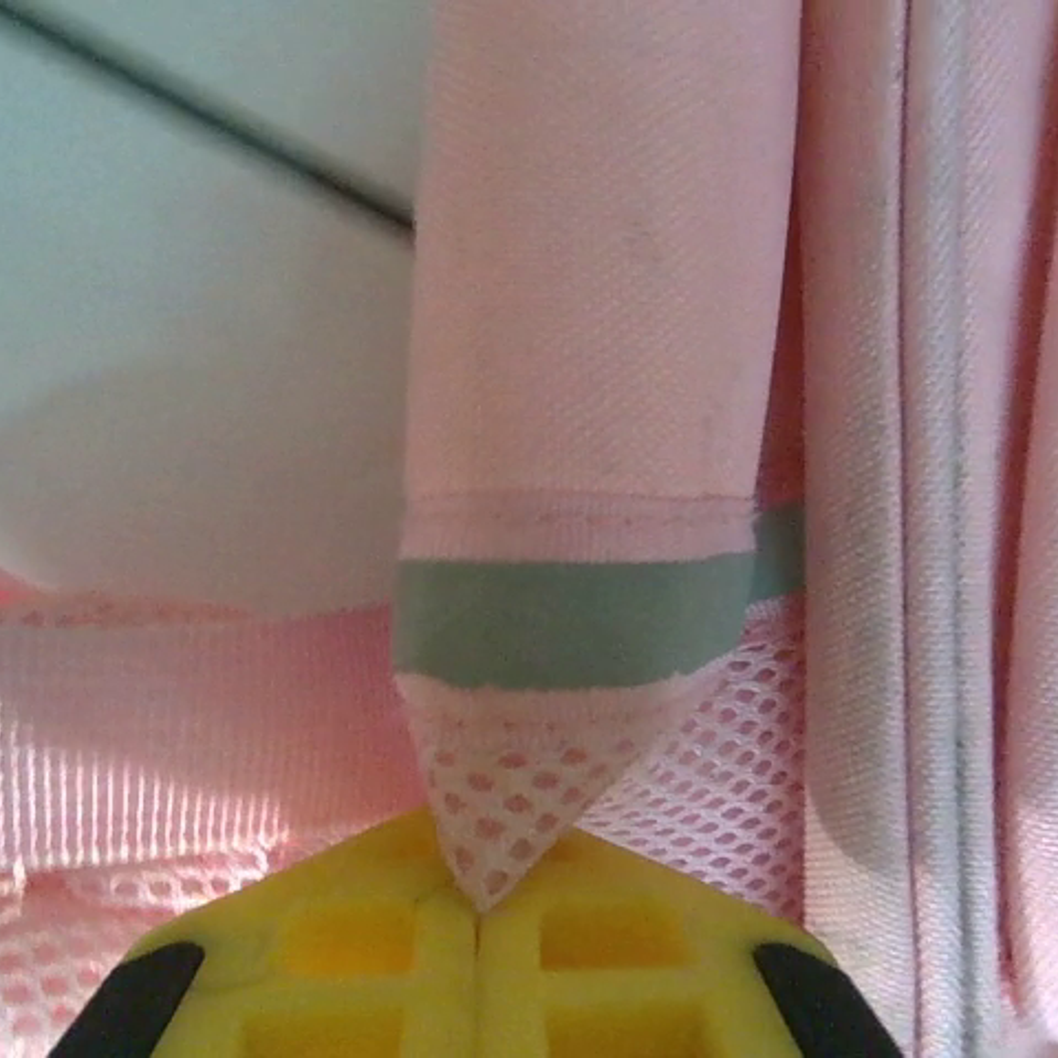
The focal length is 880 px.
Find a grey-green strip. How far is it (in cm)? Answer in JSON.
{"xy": [576, 622], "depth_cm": 7.3}
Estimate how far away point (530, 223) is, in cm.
7.1
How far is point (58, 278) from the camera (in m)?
0.109
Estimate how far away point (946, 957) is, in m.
0.098
